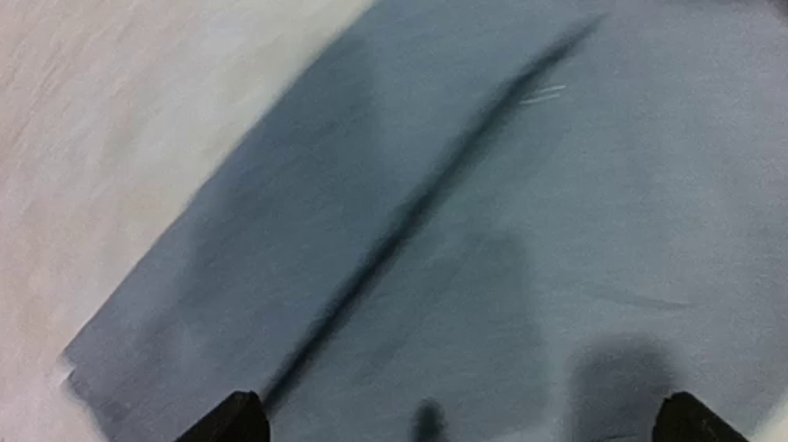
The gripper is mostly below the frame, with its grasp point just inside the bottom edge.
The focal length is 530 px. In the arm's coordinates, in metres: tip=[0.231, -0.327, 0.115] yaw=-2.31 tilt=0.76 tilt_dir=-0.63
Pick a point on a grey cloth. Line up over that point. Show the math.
Grey cloth: at (596, 178)
Where the gripper would land: (488, 377)
Error right in the image ≈ 0.044 m
Error up in the image ≈ 0.078 m
Image right, in the arm's axes = (cos(yaw), sin(yaw)) = (cos(-2.31), sin(-2.31)) = (-0.674, -0.739)
Image up, in the arm's axes = (-sin(yaw), cos(yaw)) = (0.739, -0.674)
Move = error right × image right + error up × image up = 0.044 × (-0.674, -0.739) + 0.078 × (0.739, -0.674) = (0.028, -0.085) m
New position = tip + move = (0.231, -0.327) + (0.028, -0.085) = (0.259, -0.412) m
Length of the move = √(0.028² + (-0.085)²) = 0.089 m
Already lined up (within 0.02 m)? 0.089 ≥ 0.02, so no
